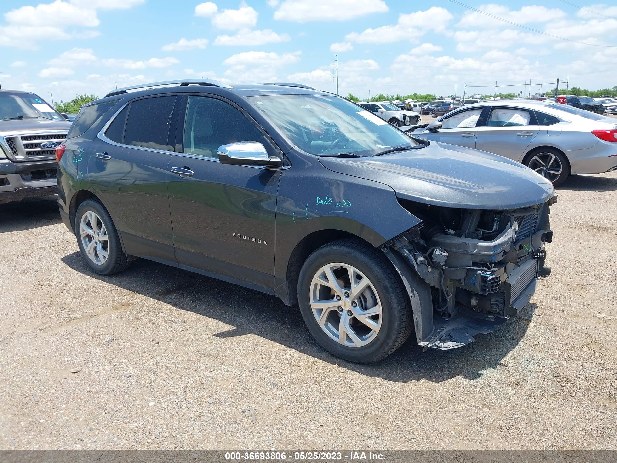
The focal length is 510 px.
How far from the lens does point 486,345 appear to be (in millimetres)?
3684

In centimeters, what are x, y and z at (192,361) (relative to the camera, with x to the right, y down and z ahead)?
(-81, 90, 357)

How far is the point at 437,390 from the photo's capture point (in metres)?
3.16

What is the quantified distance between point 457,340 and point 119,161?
3404 millimetres

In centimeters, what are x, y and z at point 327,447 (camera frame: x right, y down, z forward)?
(10, 112, 266)

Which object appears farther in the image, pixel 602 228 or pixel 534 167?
pixel 534 167

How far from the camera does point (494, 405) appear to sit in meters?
2.99

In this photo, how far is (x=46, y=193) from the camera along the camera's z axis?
791cm

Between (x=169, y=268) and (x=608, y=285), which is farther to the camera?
(x=169, y=268)

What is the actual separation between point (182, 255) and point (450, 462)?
9.07ft

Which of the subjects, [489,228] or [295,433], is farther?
[489,228]

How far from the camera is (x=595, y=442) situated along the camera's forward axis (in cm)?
263

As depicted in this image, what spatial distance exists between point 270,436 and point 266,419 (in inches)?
6.1

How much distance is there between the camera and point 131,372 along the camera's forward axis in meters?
3.45

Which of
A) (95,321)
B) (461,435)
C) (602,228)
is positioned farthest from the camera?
(602,228)

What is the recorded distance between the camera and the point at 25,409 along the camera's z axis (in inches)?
120

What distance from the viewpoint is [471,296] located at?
3248mm

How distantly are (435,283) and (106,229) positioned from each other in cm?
342

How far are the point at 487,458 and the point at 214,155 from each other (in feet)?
9.25

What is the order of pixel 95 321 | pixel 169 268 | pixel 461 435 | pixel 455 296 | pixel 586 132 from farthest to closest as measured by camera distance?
pixel 586 132 → pixel 169 268 → pixel 95 321 → pixel 455 296 → pixel 461 435

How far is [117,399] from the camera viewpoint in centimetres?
312

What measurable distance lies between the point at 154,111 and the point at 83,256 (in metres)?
1.88

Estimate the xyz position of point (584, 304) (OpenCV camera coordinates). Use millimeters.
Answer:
(2323, 613, 4316)
